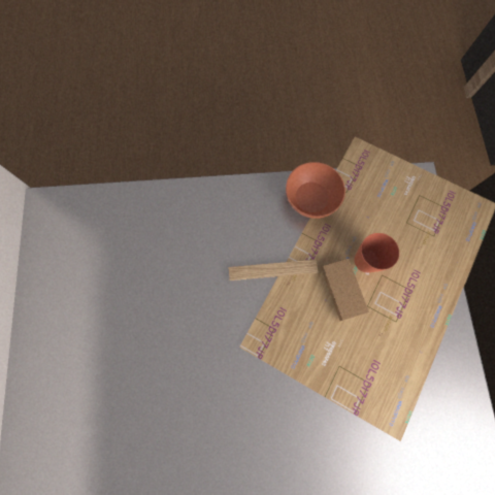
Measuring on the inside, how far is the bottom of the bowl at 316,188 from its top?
about 2 inches

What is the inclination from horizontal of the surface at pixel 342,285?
about 0°

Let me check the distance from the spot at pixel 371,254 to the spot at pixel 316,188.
about 9 inches

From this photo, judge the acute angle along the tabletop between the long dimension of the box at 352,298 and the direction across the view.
about 74°

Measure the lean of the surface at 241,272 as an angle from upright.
about 89°

